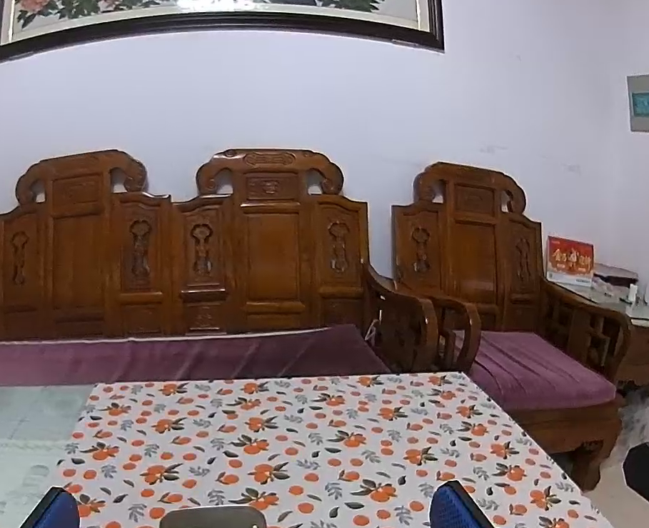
The real-world distance between the spot at pixel (140,366) and the spot at pixel (104,185) is approximately 0.71 m.
The camera depth at the spot at pixel (240,296) is 1.51 m.
The spot at pixel (578,156) is at a depth of 1.83 m.
